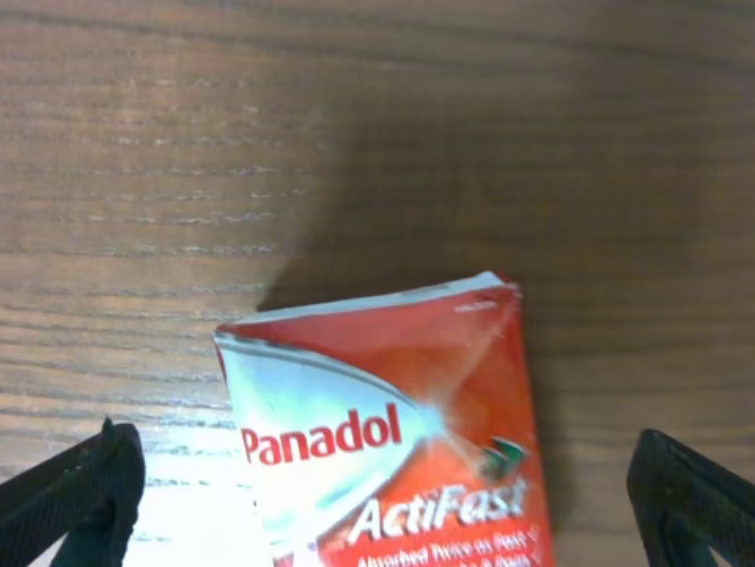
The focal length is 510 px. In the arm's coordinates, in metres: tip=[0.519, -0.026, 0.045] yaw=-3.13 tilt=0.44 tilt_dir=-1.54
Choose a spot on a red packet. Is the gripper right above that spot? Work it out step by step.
Red packet: at (378, 385)
Where the gripper would land: (385, 443)
Error right in the image: about -0.002 m
Error up in the image: about 0.012 m
Image right, in the arm's axes = (cos(yaw), sin(yaw)) = (cos(-3.13), sin(-3.13)) = (-1.000, -0.012)
Image up, in the arm's axes = (-sin(yaw), cos(yaw)) = (0.012, -1.000)
Move = error right * image right + error up * image up = -0.002 * (-1.000, -0.012) + 0.012 * (0.012, -1.000) = (0.002, -0.012) m
Target = tip + move = (0.519, -0.026) + (0.002, -0.012) = (0.521, -0.038) m
Length of the move = sqrt(0.002^2 + (-0.012)^2) = 0.012 m
Lined up (within 0.02 m)? 0.012 < 0.02, so yes
